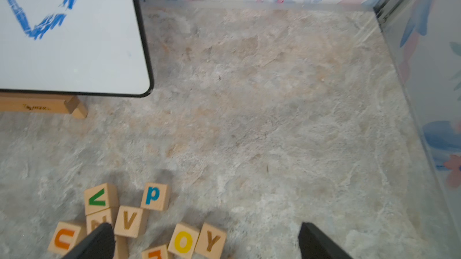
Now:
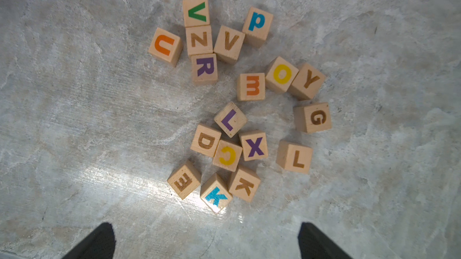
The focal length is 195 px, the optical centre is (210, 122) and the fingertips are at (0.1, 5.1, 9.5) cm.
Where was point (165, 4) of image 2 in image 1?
[77, 189]
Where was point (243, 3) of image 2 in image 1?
[148, 171]
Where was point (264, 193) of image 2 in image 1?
out of view
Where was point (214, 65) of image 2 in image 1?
[115, 247]
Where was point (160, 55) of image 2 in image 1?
[59, 251]
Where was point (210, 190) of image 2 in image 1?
out of view
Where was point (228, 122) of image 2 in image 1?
out of view
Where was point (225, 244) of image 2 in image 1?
out of view
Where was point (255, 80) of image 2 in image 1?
[157, 255]
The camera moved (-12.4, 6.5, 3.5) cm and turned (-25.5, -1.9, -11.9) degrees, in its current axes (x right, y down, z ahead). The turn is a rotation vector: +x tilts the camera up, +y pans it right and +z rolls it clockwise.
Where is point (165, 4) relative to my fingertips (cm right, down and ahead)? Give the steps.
Match in image 1: (77, 189)
Lens distortion: small
Without the rotation = (77, 189) rotated by (25.5, 1.9, 11.9) degrees = (87, 73)
Shift in x = 87 − 165 = -78 px
Pixels from centre = 87 − 210 = -123 px
Depth = (focal length × move right − pixels from centre × move ahead) ÷ shift = (195 × (-12.4) − (-123) × 3.5) ÷ (-78) = (-2418 − (-430.5)) ÷ (-78) = -1987.5 ÷ (-78) = 25.5 cm
Right of the camera ≈ -5.9 cm
Down from the camera ≈ -14.4 cm
Offset = (right, down, depth) − fingertips = (-5.9, -14.4, 25.5) − (0.1, 5.1, 9.5) = (-6.0, -19.5, 16.0) cm
Between the fingers? no
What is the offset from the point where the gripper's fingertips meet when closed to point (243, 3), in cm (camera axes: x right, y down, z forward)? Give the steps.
Match in image 1: (148, 171)
Lens distortion: small
Without the rotation = (148, 171) rotated by (25.5, 1.9, 11.9) degrees = (155, 70)
Shift in x = 155 − 243 = -88 px
Pixels from centre = 155 − 210 = -55 px
Depth = (focal length × move right − pixels from centre × move ahead) ÷ shift = (195 × (-12.4) − (-55) × 3.5) ÷ (-88) = (-2418 − (-192.5)) ÷ (-88) = -2225.5 ÷ (-88) = 25.3 cm
Right of the camera ≈ 4.4 cm
Down from the camera ≈ -14.5 cm
Offset = (right, down, depth) − fingertips = (4.4, -14.5, 25.3) − (0.1, 5.1, 9.5) = (4.3, -19.6, 15.8) cm
Between the fingers? no
